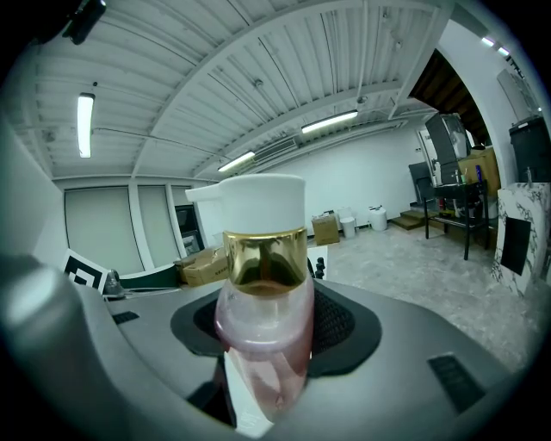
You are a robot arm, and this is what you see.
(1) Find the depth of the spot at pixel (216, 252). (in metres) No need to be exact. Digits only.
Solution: 2.3
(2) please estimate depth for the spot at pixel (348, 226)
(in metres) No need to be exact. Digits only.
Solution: 2.9
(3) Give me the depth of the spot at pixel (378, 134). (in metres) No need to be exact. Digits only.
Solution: 2.6
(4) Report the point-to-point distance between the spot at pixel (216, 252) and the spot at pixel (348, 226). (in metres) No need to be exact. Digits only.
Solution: 3.0
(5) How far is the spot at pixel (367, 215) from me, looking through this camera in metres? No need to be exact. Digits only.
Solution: 3.1
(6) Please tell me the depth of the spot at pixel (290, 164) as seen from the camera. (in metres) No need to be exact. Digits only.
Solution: 3.8
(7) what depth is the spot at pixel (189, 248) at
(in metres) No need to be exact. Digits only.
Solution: 3.4
